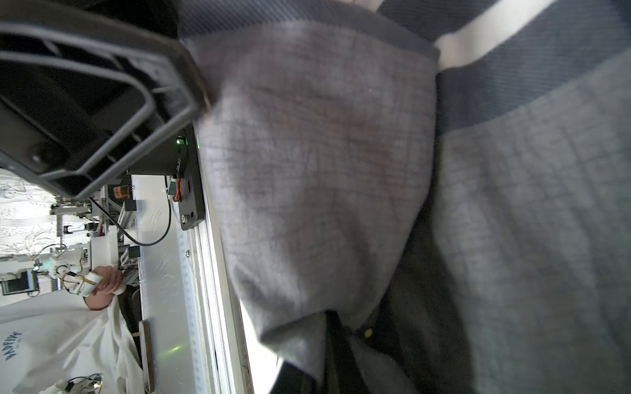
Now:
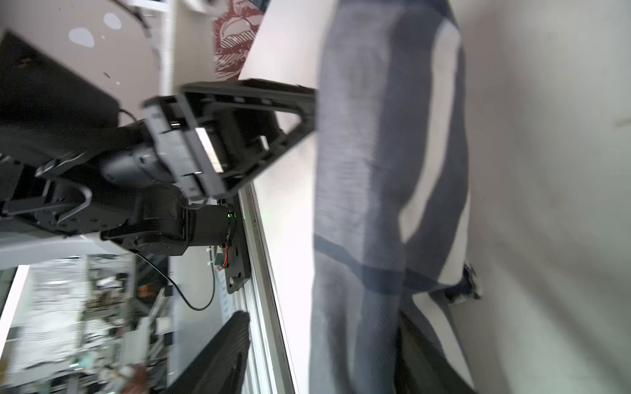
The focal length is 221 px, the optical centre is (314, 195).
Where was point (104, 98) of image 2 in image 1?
moved
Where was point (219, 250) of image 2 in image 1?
[172, 179]
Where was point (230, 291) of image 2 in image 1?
[184, 227]
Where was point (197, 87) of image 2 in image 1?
moved
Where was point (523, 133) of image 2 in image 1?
out of view
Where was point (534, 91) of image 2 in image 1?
out of view
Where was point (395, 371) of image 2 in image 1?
moved
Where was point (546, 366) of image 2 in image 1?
out of view
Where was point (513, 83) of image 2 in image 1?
out of view
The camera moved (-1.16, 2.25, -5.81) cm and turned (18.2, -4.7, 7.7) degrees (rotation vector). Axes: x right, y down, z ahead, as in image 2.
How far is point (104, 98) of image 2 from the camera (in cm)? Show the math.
Same point in image 1: it moved, so can't triangulate
Depth by eye ≈ 15.3 cm
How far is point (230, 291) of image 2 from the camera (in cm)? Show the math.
Same point in image 1: (184, 227)
Lens distortion: small, but non-square pixels can throw off triangulation
Depth by eye ≈ 34.6 cm
